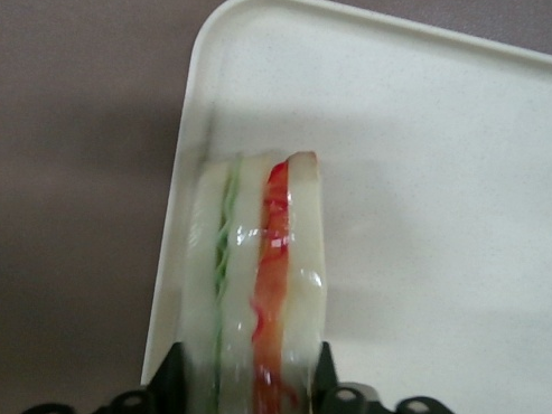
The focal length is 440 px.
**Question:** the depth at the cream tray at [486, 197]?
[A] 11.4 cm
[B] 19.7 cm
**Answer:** [B]

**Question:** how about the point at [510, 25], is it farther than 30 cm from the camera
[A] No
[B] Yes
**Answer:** [A]

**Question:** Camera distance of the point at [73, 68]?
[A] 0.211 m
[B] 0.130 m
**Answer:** [A]

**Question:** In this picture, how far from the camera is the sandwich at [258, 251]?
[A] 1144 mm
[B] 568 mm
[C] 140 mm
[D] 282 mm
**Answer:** [C]

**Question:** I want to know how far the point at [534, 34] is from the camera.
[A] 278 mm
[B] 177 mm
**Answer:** [B]

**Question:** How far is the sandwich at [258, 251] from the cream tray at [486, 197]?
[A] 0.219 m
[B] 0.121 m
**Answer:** [B]

